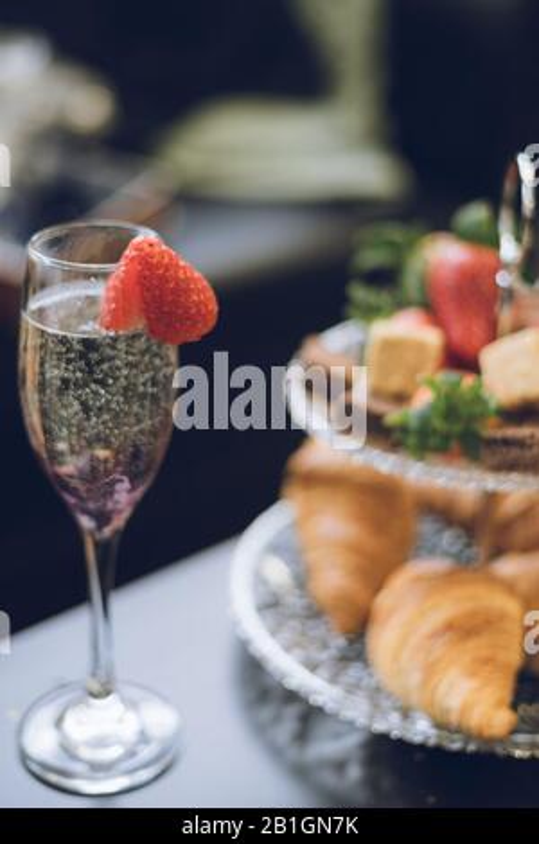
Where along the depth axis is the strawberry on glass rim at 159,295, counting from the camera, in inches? about 29.3 inches
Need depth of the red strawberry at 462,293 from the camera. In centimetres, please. about 89.4 centimetres
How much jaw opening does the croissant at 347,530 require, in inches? about 1.8 inches
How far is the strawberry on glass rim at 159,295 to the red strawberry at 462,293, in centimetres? about 18.8 centimetres
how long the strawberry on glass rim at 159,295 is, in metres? about 0.038 metres
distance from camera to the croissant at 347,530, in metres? about 0.879 metres
